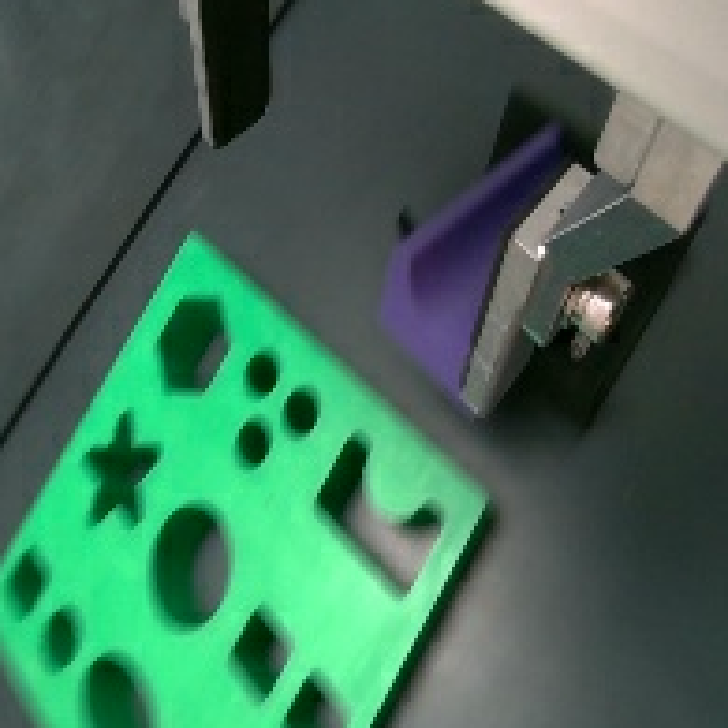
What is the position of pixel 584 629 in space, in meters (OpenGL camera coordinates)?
(0.116, -0.105, -0.321)

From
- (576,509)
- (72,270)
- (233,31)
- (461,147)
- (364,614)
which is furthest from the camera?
(72,270)

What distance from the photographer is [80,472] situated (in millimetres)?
360

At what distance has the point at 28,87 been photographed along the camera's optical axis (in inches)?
15.76

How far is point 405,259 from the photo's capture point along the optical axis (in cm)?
26.0

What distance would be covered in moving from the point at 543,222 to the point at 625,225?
0.048 ft

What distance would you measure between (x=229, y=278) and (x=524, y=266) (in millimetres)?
282

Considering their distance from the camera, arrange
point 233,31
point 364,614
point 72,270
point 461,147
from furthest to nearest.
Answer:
point 72,270, point 461,147, point 364,614, point 233,31

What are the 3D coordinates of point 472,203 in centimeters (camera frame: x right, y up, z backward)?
(5.3, 5.9, -29.2)

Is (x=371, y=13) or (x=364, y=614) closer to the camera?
(x=364, y=614)

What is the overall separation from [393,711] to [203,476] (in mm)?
147

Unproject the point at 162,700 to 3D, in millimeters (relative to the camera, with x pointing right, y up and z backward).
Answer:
(-111, -139, -314)

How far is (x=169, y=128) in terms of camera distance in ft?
1.463

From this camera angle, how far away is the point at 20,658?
1.115ft

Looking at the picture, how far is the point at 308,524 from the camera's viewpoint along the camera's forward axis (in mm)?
318

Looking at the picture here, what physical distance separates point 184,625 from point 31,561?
0.121 m

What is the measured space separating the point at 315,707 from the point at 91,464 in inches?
7.11

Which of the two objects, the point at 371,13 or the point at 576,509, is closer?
the point at 576,509

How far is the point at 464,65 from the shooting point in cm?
41.9

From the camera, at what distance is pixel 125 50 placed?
0.422 metres

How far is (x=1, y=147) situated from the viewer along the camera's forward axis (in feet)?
1.314

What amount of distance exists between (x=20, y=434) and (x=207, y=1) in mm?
394

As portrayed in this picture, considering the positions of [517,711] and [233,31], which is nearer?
[233,31]
